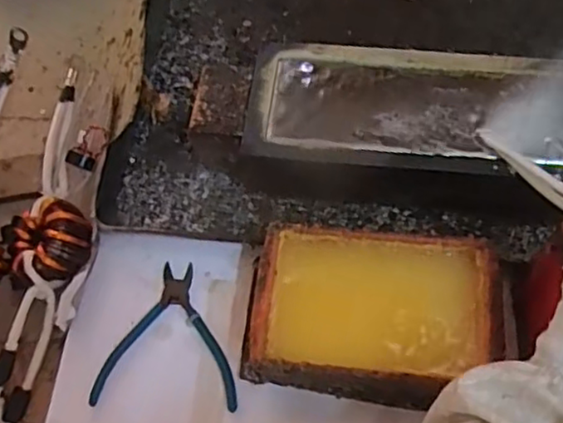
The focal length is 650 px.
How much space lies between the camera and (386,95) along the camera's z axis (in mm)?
619

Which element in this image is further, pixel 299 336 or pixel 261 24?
pixel 261 24

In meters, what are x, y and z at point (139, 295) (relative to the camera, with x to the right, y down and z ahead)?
(-0.135, 0.080, 0.613)

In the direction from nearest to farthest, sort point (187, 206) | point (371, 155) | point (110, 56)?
point (371, 155), point (187, 206), point (110, 56)

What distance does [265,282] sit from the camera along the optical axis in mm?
547

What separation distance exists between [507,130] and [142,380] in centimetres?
40.1

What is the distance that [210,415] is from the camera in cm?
56.0

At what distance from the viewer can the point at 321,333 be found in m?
0.54

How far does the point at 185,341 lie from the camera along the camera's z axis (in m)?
0.59

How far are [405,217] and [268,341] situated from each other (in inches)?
7.99

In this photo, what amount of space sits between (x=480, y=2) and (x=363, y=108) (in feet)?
0.93

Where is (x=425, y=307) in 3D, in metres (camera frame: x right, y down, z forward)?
(0.122, 0.081, 0.542)

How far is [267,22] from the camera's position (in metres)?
0.79

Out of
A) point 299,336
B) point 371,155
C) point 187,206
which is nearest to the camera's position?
point 299,336

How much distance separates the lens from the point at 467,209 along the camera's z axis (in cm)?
64.1

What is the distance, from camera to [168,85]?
2.438 ft

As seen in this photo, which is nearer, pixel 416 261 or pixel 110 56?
pixel 416 261

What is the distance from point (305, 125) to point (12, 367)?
0.34 meters

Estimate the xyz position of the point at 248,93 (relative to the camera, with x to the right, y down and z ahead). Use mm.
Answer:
(-32, -115, 631)

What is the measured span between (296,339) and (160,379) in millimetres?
137

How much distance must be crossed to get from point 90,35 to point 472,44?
45.5cm

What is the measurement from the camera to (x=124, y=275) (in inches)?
24.35
